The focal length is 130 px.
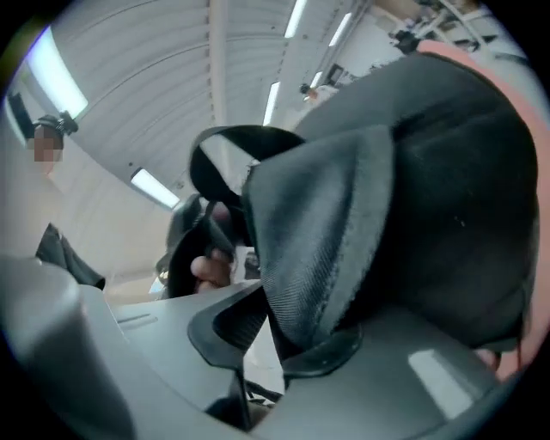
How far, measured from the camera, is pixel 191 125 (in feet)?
5.703

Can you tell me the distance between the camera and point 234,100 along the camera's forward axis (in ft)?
6.975

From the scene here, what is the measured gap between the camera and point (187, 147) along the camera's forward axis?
79.80 inches

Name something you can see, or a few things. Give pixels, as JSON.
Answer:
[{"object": "backpack", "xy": [456, 190]}]

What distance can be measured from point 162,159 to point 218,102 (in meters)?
1.374

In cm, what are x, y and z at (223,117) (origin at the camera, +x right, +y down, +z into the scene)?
(-100.3, -191.0, 202.9)

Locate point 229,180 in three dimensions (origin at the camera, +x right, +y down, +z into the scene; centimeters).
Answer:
(-161.4, -125.8, 420.7)

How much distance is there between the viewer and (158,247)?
2.801m

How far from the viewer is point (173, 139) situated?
1.623 m

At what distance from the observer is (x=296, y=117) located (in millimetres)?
4407

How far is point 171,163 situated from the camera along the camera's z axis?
6.291ft

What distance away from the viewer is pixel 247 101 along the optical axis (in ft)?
8.085

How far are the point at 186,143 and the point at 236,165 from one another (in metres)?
2.266
